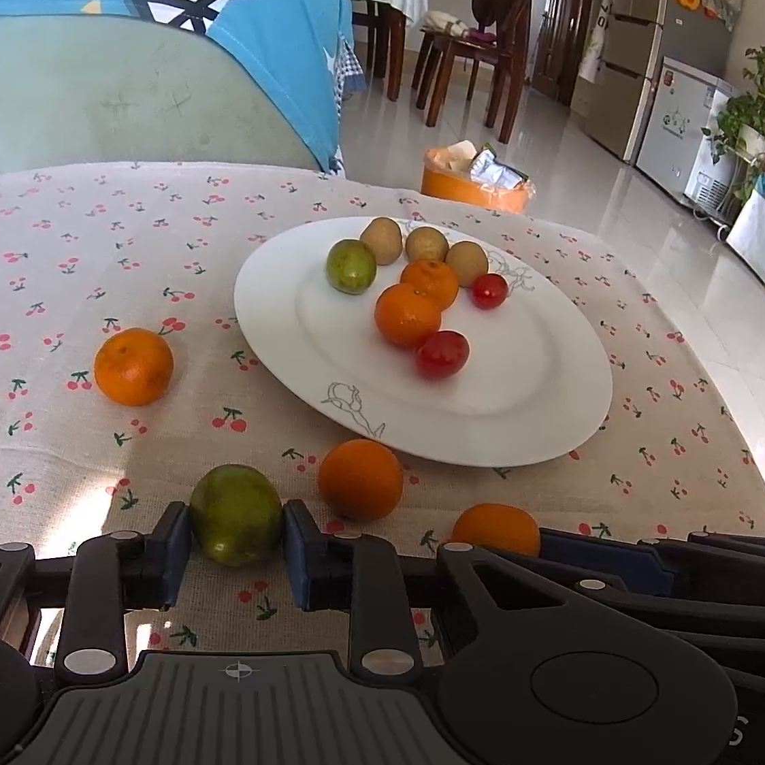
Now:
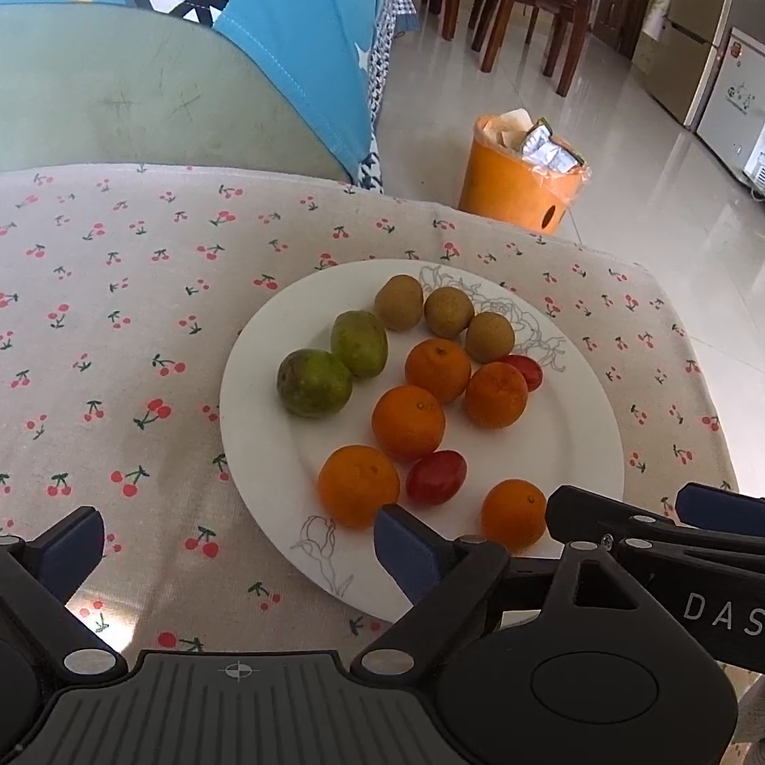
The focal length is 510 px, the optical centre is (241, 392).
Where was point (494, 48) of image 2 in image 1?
[437, 103]
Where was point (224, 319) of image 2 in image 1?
[225, 263]
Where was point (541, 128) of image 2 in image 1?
[486, 153]
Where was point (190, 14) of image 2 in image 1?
[186, 24]
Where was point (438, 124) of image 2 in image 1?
[388, 174]
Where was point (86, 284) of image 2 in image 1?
[93, 244]
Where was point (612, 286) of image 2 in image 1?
[564, 245]
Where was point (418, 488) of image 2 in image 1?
[427, 363]
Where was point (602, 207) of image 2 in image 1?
hidden
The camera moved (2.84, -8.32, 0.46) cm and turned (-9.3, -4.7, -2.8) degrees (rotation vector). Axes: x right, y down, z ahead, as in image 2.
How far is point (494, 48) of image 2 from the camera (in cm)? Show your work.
Same point in image 1: (437, 103)
Lens distortion: too large to triangulate
Depth by eye: about 145.9 cm
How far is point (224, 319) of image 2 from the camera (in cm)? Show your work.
Same point in image 1: (225, 263)
Lens distortion: small
Corrected for the turn = (225, 263) rotated by (9.3, 4.7, 2.8) degrees = (276, 170)
Parallax in y = 170 - 319 = -149 px
Pixels from centre = 170 - 392 = -222 px
Depth = (focal length * move down - pixels from centre * move ahead) / parallax = (510 * (-8.32) - (-222) * 0.46) / (-149) = (-4243.2 - (-102.12)) / (-149) = -4141.08 / (-149) = 27.8 cm
